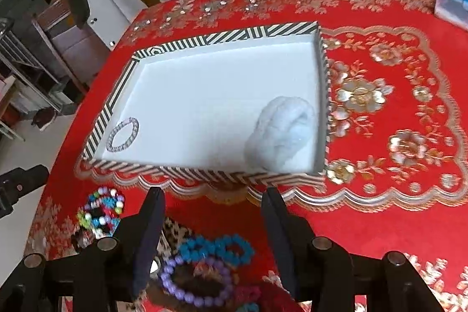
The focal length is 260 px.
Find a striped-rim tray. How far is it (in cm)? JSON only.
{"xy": [228, 37], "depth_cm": 38.5}
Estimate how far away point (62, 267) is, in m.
0.065
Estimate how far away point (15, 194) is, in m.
0.158
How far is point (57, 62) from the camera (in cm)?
208.3
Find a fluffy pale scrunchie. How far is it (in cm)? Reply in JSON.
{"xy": [284, 133], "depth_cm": 24.4}
